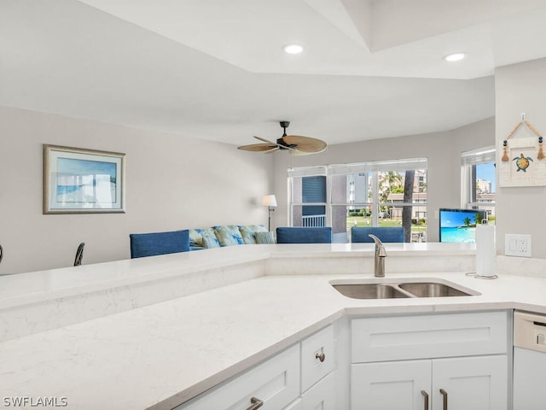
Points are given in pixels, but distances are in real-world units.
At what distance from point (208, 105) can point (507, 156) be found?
9.31 ft

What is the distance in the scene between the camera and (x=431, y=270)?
81.7 inches

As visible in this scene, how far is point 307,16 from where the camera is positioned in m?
1.55

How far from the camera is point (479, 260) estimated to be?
6.34ft

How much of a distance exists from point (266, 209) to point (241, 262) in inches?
209

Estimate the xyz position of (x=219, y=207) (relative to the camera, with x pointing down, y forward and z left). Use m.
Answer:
(0.04, 6.17, 0.92)

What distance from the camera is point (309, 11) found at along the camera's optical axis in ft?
4.96

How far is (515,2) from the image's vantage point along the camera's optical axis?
4.69 feet

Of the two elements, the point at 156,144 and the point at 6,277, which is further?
the point at 156,144

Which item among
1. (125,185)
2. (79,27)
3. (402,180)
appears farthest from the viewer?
(402,180)

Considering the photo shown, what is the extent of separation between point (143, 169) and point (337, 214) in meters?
3.51

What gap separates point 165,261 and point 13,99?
3150 mm

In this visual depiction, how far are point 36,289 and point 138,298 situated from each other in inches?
13.6

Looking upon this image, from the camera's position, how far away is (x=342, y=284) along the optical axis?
1.90m

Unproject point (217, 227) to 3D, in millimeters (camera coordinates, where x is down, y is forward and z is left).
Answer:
(371, 5852, 903)

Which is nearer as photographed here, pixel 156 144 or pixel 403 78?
pixel 403 78

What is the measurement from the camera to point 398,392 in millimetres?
1378

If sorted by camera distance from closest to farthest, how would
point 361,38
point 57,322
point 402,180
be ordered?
1. point 57,322
2. point 361,38
3. point 402,180

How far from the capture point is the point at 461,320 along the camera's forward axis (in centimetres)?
143

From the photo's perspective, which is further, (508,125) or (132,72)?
(132,72)

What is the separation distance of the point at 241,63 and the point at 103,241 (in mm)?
3496

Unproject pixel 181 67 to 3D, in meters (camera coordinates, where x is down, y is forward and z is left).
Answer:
(-1.06, 2.74, 0.70)

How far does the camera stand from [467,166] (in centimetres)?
494
